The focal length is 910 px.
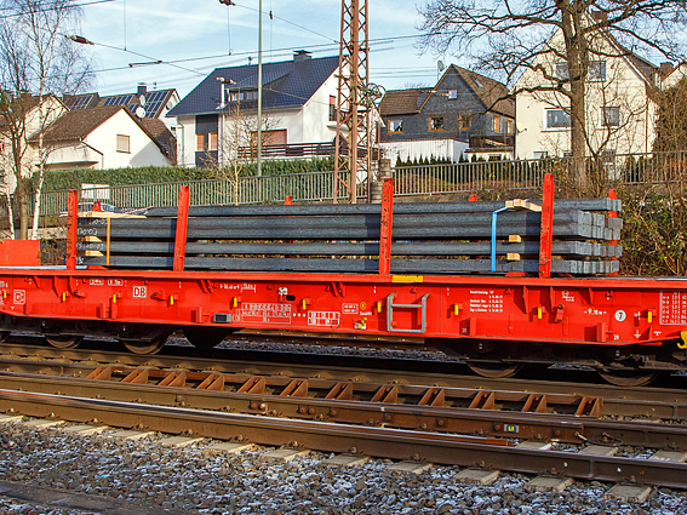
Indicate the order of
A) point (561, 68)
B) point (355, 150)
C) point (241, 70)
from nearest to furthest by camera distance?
point (355, 150) < point (561, 68) < point (241, 70)

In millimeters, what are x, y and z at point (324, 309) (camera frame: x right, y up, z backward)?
(-211, -604, -10440)

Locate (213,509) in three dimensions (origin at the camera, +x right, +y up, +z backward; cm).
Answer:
(-88, -173, -624)

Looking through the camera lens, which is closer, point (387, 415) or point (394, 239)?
point (387, 415)

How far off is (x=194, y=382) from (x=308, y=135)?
49.1m

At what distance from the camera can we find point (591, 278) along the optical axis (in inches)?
370

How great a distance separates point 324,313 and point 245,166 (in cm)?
2970

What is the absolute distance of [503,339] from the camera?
9.91 metres

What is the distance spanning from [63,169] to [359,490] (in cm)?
5531

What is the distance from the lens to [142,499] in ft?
21.3

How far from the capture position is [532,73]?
2753 centimetres

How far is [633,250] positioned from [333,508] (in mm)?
15483

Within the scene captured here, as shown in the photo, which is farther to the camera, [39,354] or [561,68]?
[561,68]

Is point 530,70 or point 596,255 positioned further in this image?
point 530,70

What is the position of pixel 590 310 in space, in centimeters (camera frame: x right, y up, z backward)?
(254, -55, -910)

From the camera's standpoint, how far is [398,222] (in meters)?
10.0

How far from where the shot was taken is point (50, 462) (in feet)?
25.3

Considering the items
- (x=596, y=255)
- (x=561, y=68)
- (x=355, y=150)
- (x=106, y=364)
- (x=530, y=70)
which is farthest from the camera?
(x=561, y=68)

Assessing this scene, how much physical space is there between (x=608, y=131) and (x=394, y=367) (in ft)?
55.4

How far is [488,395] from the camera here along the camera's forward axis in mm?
9040

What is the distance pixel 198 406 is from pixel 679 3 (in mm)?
20159

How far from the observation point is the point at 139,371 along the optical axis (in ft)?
35.8

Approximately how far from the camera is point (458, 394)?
30.4ft
